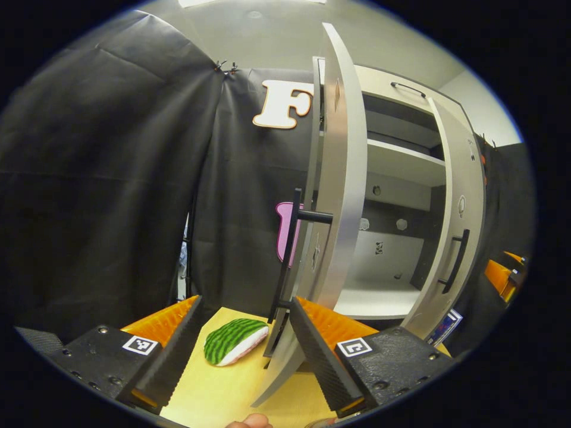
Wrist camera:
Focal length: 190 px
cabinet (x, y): (395, 178)
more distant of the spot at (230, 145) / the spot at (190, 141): The spot at (230, 145)
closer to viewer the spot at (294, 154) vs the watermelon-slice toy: The watermelon-slice toy
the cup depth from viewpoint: Not in frame
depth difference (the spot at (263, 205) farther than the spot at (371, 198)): 10.9 centimetres
